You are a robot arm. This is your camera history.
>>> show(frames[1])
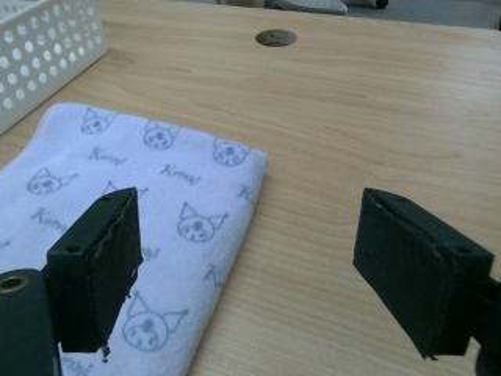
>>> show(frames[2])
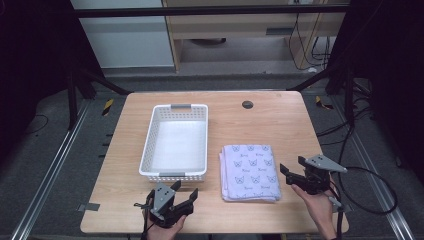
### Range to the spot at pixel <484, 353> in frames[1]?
approx. 6.9 cm

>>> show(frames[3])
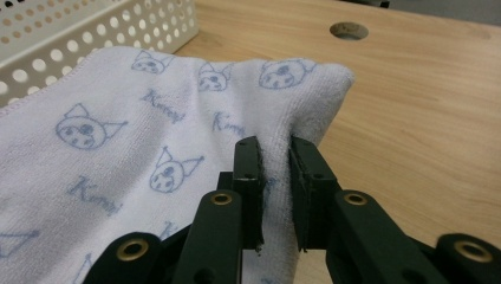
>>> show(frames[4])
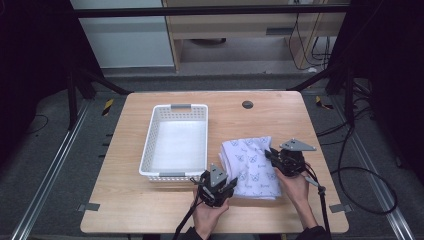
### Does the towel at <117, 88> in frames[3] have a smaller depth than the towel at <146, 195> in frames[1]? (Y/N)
Y

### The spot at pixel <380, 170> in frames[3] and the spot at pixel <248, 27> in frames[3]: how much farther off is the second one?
approx. 15.5 cm

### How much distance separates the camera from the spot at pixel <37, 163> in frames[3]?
approx. 9.7 cm

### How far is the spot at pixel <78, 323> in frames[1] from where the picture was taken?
approx. 6.6 cm

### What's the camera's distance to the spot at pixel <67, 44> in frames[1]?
approx. 32.7 cm

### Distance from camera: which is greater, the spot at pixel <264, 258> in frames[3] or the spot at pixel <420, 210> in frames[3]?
the spot at pixel <420, 210> in frames[3]

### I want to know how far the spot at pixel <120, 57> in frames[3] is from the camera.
approx. 16.1 cm

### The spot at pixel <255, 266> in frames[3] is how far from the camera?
approx. 8.1 cm

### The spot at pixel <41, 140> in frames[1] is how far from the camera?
approx. 23.2 cm

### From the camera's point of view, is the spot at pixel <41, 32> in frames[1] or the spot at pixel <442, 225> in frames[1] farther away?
the spot at pixel <41, 32> in frames[1]

